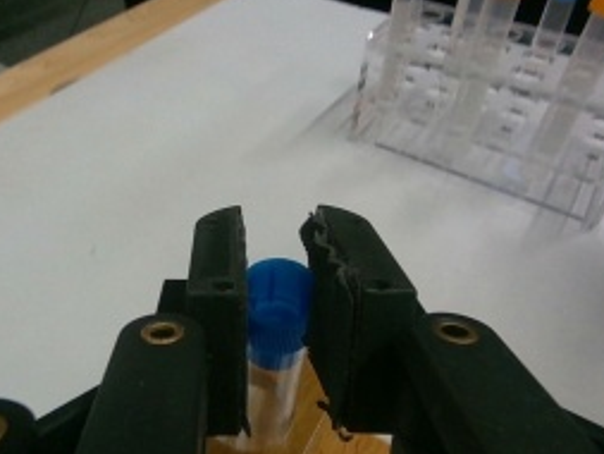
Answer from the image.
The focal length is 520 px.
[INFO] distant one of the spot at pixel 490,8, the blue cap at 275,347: The spot at pixel 490,8.
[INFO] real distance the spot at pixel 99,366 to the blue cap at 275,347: 16.4 cm.
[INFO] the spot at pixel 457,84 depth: 31.2 cm.
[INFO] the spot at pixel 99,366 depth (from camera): 22.2 cm.
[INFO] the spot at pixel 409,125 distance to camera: 35.2 cm.
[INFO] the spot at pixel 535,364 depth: 24.9 cm.
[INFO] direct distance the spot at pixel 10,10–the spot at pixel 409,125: 209.1 cm.
